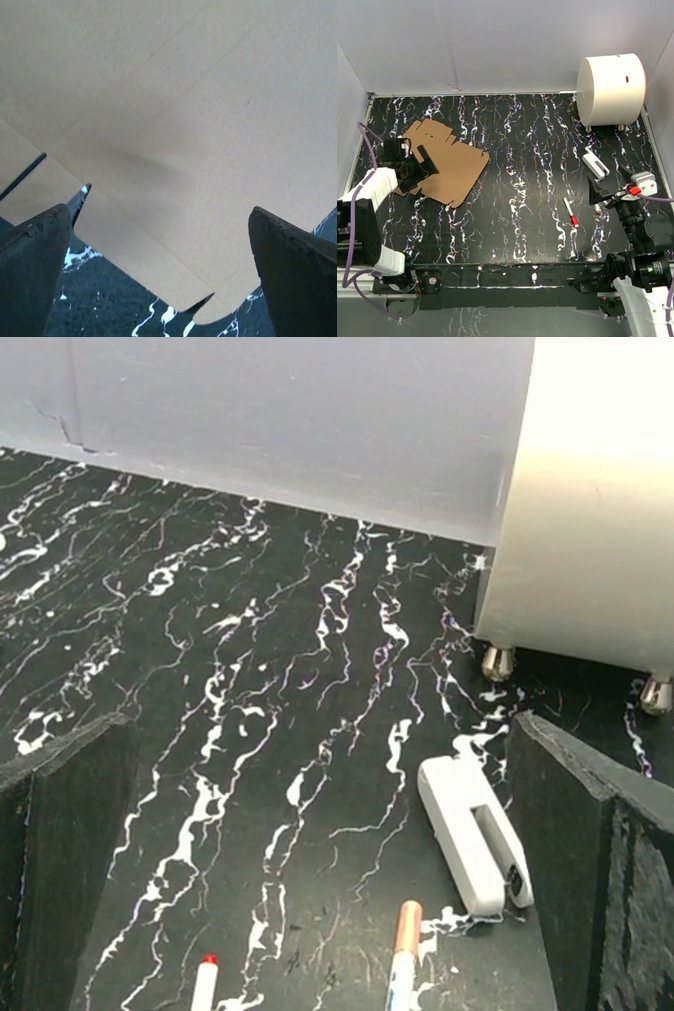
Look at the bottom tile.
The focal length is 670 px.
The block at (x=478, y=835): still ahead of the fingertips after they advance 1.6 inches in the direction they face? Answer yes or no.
yes
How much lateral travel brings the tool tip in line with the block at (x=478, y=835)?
3.3 inches to the right
